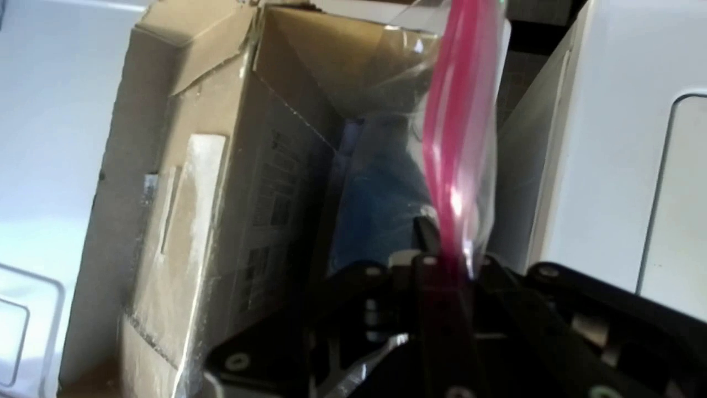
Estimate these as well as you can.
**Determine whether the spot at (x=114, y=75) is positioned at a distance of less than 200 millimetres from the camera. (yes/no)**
No

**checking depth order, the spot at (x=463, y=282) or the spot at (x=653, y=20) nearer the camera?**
The spot at (x=463, y=282)

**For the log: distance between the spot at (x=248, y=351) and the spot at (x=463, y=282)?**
About 66 millimetres

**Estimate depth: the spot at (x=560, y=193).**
About 368 millimetres

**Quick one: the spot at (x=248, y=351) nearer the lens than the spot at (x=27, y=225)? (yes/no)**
Yes

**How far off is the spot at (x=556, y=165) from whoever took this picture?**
About 372 millimetres

